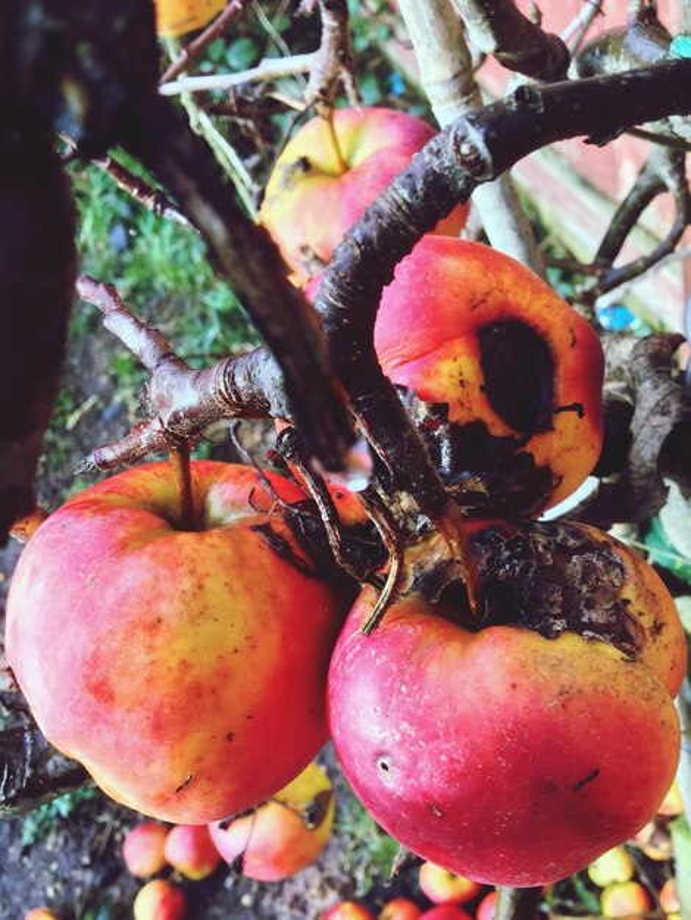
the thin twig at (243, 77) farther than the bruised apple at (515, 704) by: 6.9 inches
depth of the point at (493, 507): 12.7 inches
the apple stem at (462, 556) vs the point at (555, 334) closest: the apple stem at (462, 556)
